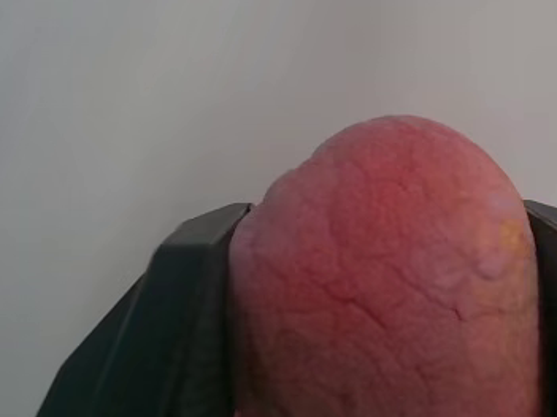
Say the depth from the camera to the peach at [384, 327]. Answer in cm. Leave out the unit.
6.8

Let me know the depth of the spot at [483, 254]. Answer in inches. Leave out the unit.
2.8

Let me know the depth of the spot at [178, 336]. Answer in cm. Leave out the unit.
6.3

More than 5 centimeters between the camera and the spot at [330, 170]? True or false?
true

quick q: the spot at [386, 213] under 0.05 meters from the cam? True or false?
false

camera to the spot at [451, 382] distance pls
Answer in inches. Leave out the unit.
2.6

